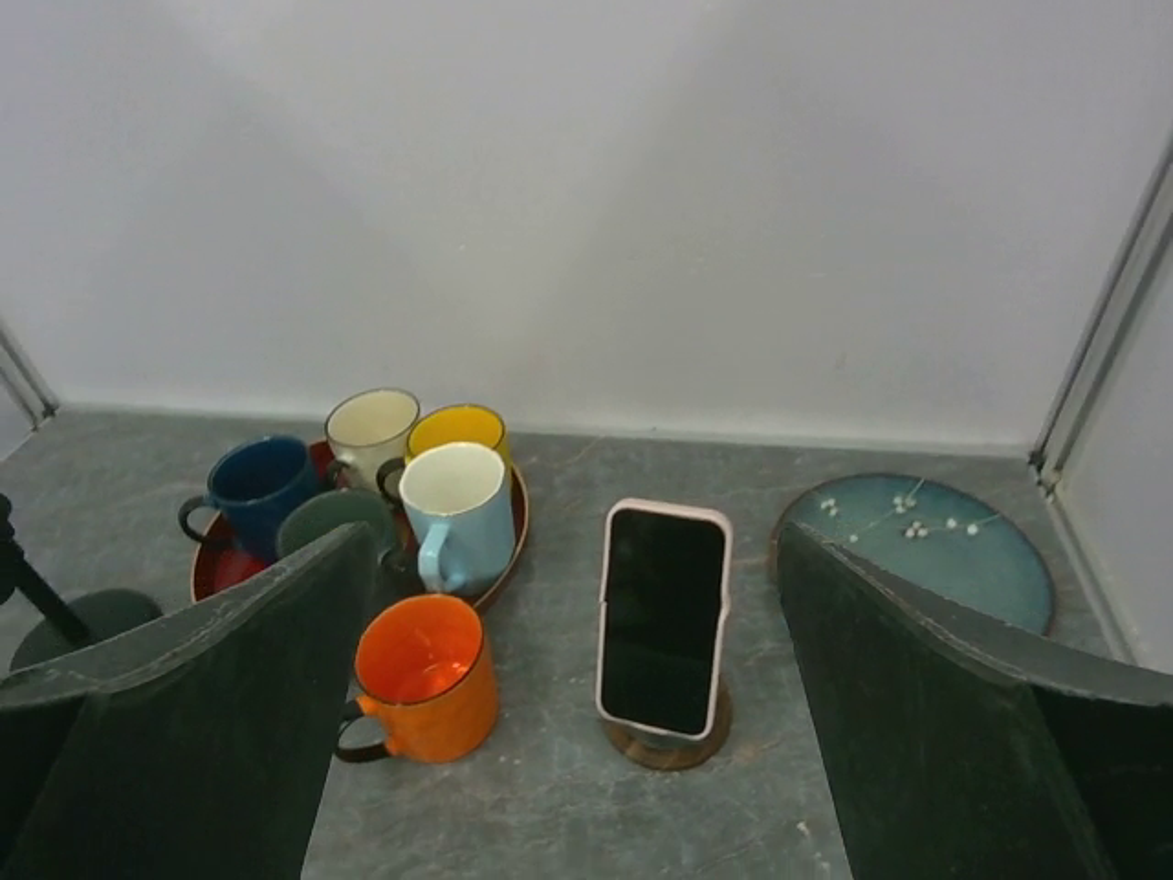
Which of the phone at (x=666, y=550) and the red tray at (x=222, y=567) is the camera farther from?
The red tray.

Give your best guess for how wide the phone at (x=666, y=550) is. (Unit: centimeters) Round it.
8 cm.

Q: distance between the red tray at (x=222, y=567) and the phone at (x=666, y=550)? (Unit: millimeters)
440 mm.

